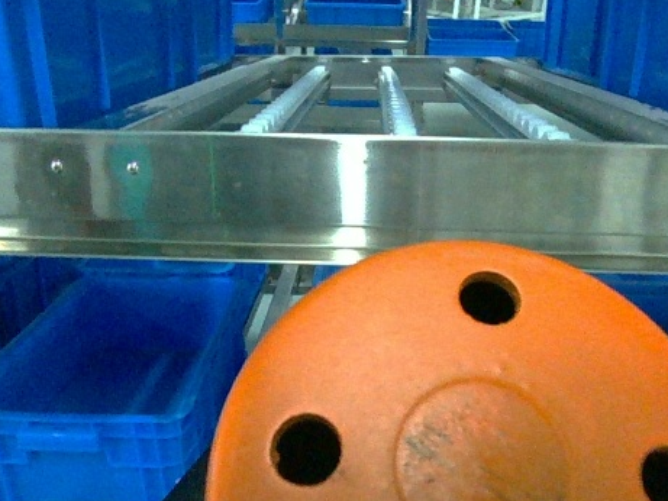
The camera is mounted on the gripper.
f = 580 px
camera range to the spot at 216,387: 34.8 in
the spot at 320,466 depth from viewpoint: 2.9 in
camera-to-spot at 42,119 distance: 18.0 in
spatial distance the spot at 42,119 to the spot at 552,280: 18.4 in
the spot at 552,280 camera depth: 3.2 in
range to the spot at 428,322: 3.1 in
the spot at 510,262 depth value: 3.3 in
